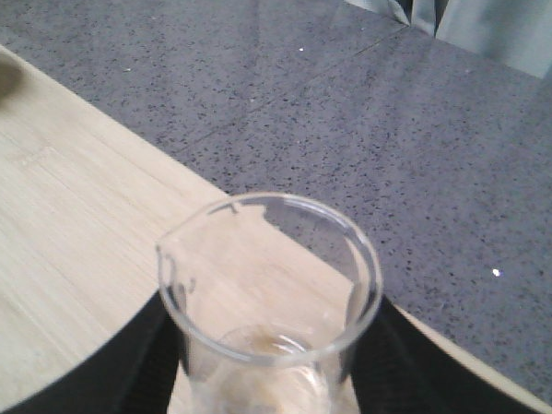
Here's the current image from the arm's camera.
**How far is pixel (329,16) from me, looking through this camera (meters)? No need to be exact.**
0.45 meters

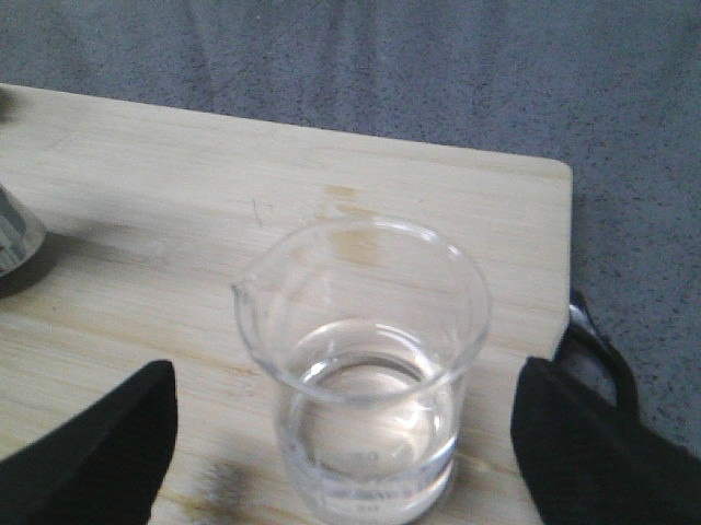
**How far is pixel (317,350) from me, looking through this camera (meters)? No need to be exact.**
0.16 meters

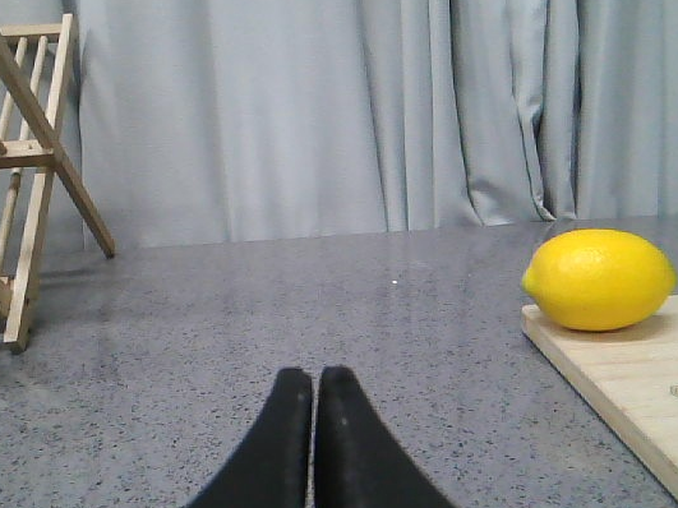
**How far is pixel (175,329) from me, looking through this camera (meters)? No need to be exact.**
0.50 meters

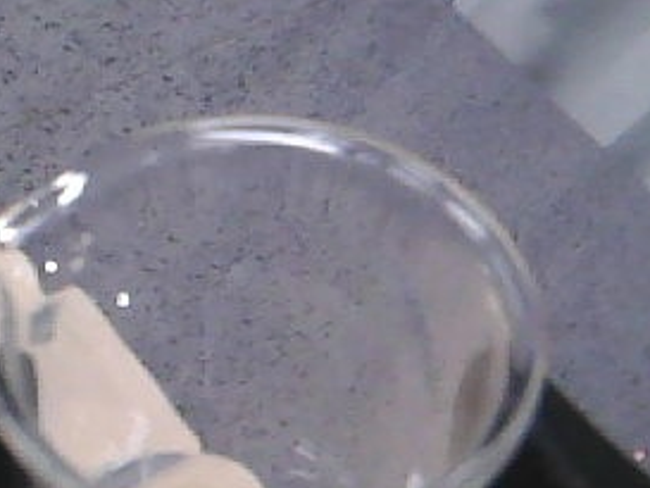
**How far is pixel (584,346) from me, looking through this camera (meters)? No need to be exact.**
0.46 meters

